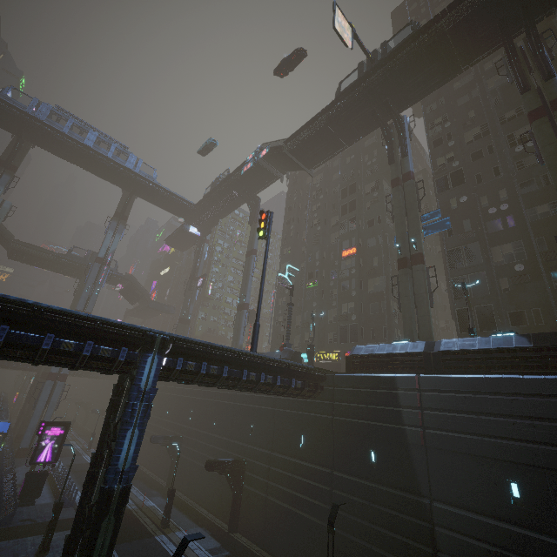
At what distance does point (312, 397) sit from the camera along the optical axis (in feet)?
65.8

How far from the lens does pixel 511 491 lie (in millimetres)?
12008

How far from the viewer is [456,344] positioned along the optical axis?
16.0 meters

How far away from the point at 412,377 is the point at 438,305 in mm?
30919

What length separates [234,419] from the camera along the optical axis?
2694 cm

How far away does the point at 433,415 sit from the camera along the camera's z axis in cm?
1490

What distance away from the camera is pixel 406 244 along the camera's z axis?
24.7 meters

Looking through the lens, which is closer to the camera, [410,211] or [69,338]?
[69,338]

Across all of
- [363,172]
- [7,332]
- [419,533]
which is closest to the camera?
[7,332]

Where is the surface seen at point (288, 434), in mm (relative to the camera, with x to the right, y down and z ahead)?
(779, 12157, 21672)

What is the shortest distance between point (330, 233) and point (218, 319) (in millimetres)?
40373

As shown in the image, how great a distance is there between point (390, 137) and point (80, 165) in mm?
46707

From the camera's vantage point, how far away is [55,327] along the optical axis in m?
10.7

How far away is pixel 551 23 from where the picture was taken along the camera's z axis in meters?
28.8

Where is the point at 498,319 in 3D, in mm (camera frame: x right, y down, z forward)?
(17668, 3324, 22391)

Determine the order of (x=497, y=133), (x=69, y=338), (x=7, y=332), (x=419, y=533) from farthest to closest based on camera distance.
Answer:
(x=497, y=133), (x=419, y=533), (x=69, y=338), (x=7, y=332)

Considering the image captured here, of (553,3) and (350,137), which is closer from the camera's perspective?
(553,3)

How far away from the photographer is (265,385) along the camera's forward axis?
17.3m

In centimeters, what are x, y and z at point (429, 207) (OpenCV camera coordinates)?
(2267, -1065, 4181)

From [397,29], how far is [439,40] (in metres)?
34.4

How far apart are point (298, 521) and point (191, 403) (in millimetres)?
18971

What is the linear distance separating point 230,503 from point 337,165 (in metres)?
46.9

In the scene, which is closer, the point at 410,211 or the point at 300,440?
the point at 300,440
